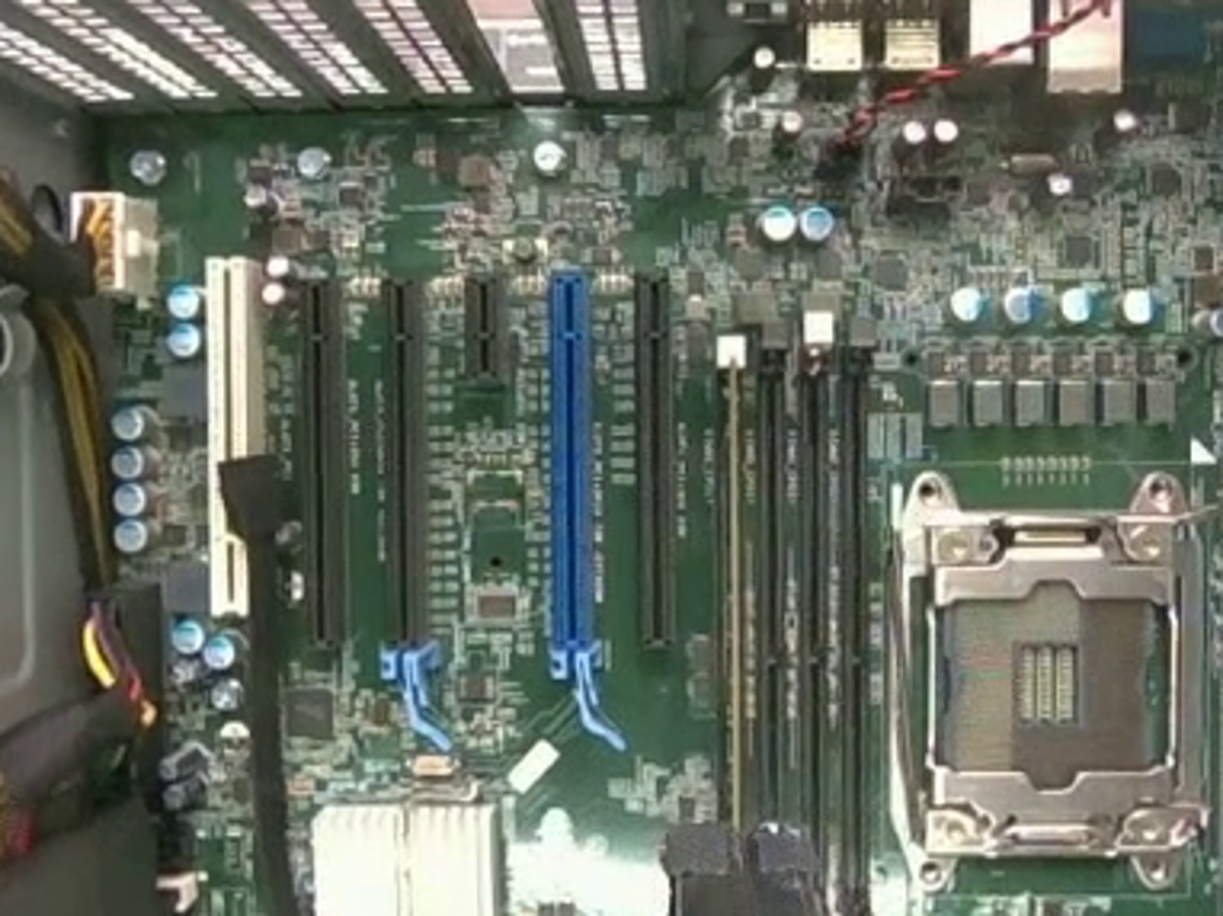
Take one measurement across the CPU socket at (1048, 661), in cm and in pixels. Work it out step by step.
Physical span ≈ 8.5 cm
Edges: (1048, 514), (1048, 856)
Span in the image = 856 − 514 = 342 px
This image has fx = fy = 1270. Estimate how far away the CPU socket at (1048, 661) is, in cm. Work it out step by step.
Depth = focal length × physical span / span in the image = 1270 × 8.5 / 342 = 31.6 cm
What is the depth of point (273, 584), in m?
0.311
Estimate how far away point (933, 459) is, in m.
0.314
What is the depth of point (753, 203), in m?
0.314
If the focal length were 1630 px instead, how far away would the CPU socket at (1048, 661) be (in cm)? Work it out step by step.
Depth = focal length × physical span / span in the image = 1630 × 8.5 / 342 = 40.5 cm
